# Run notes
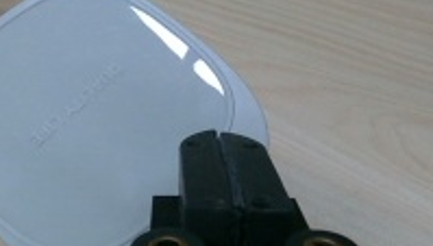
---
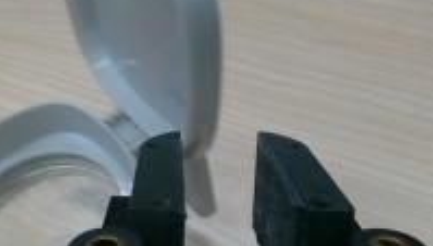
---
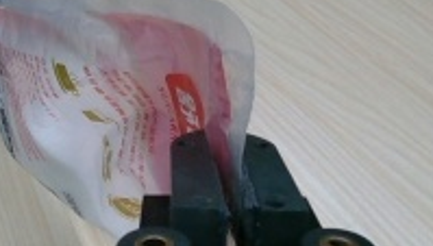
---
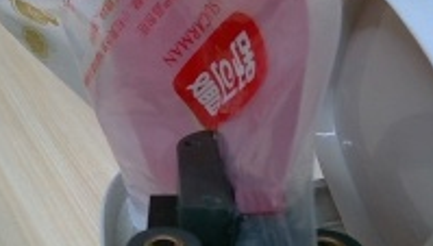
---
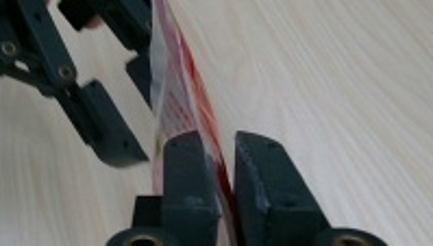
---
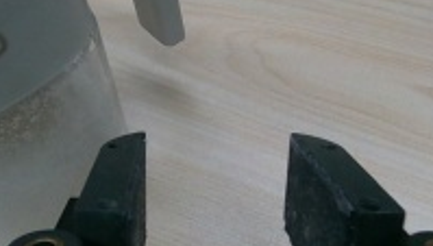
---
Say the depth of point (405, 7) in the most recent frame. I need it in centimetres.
22.9
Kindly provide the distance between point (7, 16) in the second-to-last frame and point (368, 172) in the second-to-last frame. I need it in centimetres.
25.7
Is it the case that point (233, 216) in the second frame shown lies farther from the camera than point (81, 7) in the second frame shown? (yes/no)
yes
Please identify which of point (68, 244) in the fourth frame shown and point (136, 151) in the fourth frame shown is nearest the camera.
point (136, 151) in the fourth frame shown
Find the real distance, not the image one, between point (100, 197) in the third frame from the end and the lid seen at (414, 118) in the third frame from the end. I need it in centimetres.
21.4
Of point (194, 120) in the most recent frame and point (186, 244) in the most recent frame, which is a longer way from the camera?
point (194, 120) in the most recent frame
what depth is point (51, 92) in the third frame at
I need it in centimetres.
18.6
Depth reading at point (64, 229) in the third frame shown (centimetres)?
30.4
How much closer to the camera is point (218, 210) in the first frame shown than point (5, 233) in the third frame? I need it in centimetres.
22.1
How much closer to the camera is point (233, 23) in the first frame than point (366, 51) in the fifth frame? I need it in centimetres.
9.3
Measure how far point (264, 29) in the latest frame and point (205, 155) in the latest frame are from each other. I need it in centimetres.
7.4
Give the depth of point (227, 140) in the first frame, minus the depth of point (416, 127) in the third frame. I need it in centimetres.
-26.5
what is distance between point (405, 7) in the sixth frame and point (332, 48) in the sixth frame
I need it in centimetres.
4.5
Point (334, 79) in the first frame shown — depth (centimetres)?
28.0
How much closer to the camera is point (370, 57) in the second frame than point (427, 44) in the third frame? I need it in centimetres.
9.4
